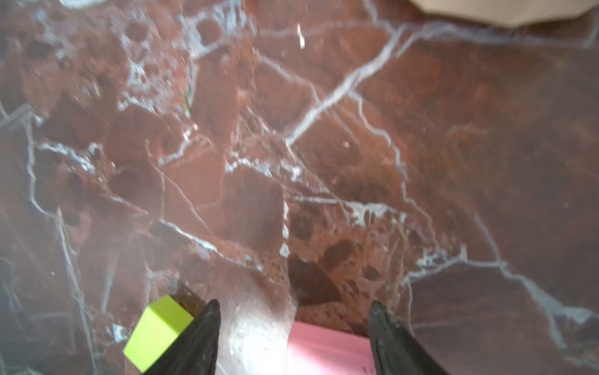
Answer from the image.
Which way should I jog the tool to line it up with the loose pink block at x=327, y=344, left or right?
Right.
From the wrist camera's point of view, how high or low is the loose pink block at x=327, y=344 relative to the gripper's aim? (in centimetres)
1.6 centimeters down.
